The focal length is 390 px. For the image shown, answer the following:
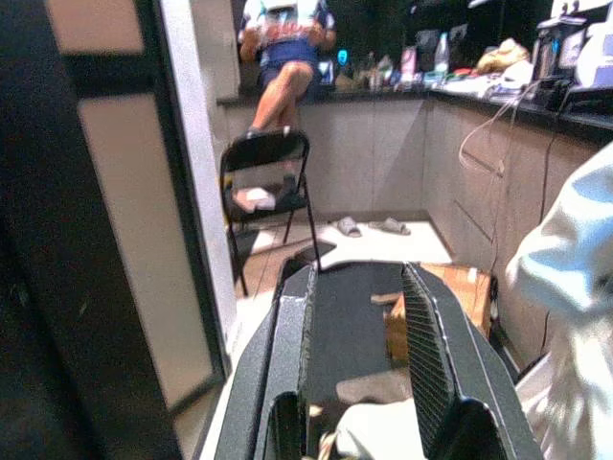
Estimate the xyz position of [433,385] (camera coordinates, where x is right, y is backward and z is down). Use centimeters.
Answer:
(2.5, -7.7, 3.1)

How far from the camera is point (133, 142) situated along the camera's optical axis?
0.82 meters

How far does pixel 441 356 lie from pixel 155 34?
98.5cm

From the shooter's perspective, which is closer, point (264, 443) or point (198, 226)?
point (264, 443)

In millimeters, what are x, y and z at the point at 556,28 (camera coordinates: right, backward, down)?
(774, -1211, -639)

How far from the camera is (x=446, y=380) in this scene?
71 millimetres

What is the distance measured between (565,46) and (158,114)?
4.063 feet

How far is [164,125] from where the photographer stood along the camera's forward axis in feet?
2.96

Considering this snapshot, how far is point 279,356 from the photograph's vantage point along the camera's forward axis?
2.98 inches

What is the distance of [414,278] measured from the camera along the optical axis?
99 millimetres

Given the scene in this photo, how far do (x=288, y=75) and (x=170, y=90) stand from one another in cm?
73.6

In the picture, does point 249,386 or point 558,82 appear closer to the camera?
point 249,386

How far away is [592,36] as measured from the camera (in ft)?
3.71

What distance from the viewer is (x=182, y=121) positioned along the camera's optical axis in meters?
0.94

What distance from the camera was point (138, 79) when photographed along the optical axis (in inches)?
32.63

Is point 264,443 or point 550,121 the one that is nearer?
point 264,443

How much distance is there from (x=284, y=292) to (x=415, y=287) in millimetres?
32

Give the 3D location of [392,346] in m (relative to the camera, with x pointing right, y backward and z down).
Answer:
(0.266, -1.253, 0.370)

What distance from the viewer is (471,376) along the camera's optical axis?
0.07 meters

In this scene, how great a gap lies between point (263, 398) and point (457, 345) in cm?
3.9

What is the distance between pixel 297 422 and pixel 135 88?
0.90 m
